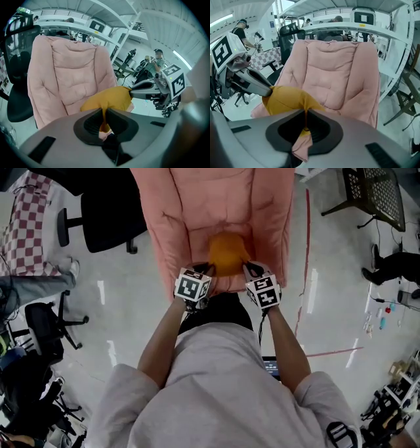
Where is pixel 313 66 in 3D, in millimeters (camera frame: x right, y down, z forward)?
(-10, -146, 491)

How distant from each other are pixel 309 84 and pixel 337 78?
22.3 centimetres

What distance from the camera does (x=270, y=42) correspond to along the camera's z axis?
3.250 ft

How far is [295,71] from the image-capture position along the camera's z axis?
459mm

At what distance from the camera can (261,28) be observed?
188.7 cm

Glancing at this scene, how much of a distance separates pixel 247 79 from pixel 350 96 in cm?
46.9

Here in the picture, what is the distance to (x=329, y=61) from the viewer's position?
1.396 feet

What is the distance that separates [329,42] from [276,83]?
51.0 centimetres

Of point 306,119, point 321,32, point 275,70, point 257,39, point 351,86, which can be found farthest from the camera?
point 257,39

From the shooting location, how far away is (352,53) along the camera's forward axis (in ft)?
1.20

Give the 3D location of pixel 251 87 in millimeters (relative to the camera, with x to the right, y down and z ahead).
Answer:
(-141, 12, 95)

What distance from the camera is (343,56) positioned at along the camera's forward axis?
1.262 ft

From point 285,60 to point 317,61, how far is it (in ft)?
2.55

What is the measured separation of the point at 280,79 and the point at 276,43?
416.9 cm

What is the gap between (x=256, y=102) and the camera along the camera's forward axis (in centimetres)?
95.9

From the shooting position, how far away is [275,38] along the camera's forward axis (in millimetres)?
2890

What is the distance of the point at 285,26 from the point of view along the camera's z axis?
2.157ft

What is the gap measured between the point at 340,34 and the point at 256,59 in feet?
6.32

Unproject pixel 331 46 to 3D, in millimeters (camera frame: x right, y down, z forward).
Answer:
(126, -258, 386)

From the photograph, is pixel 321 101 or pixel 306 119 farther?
pixel 321 101

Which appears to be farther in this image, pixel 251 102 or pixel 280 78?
pixel 251 102

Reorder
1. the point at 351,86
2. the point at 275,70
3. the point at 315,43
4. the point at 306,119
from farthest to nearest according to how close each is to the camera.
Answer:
the point at 275,70 → the point at 315,43 → the point at 351,86 → the point at 306,119

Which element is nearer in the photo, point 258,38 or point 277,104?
point 277,104
